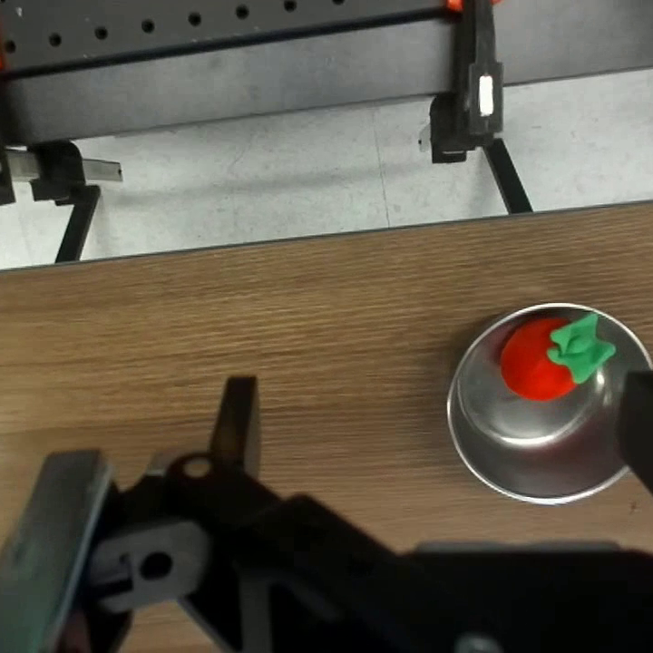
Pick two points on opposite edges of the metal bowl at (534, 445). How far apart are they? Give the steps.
Real size ~ 12.4 cm
Edge pixels: (519, 498), (570, 304)
Size in the image = sqrt((570 - 519)**2 + (498 - 304)**2) = 201 px
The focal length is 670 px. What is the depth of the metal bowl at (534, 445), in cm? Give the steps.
Depth = focal length * real size / size in the image = 670 * 12.4 / 201 = 41.3 cm
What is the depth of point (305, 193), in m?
1.095
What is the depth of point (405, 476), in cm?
45.0
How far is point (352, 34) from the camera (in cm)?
36.1
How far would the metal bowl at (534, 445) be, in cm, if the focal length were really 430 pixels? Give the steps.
Depth = focal length * real size / size in the image = 430 * 12.4 / 201 = 26.5 cm
